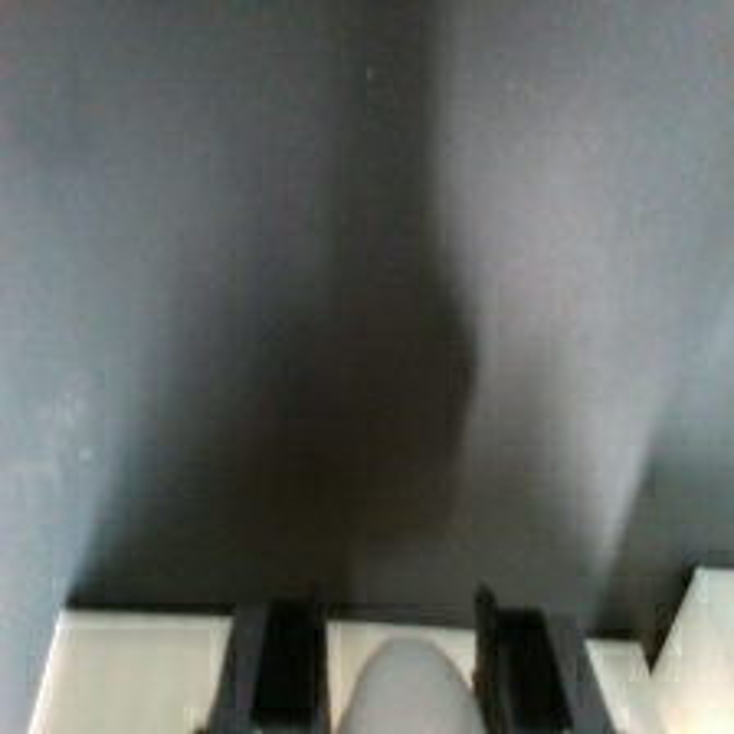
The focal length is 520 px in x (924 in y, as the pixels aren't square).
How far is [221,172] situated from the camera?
70mm

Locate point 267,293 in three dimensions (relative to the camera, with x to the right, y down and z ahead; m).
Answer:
(-0.016, -0.006, 0.077)

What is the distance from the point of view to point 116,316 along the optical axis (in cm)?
7.6

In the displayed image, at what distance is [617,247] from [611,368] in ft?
0.045

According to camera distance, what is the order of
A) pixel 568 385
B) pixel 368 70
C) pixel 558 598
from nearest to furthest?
pixel 368 70
pixel 568 385
pixel 558 598

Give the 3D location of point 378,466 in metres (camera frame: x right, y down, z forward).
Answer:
(0.001, 0.011, 0.091)

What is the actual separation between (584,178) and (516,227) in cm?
1.0

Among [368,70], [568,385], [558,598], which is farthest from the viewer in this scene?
[558,598]

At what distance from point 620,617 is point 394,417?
0.061m

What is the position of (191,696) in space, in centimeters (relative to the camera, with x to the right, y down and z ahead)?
(-2.9, 3.0, 8.4)

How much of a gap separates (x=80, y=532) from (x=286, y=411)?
0.040 metres

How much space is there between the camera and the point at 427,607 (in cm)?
10.6

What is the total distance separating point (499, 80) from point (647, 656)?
0.090 meters

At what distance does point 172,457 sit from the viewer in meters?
0.087

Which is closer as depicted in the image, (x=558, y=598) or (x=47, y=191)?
(x=47, y=191)

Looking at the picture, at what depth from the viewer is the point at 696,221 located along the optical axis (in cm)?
7.8

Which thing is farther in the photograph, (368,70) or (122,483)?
(122,483)

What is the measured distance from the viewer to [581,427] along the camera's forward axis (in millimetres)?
91

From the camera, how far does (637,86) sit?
0.069 meters

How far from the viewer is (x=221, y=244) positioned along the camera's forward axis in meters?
0.073

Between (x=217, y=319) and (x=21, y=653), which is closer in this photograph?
(x=217, y=319)

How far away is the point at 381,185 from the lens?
2.83 inches
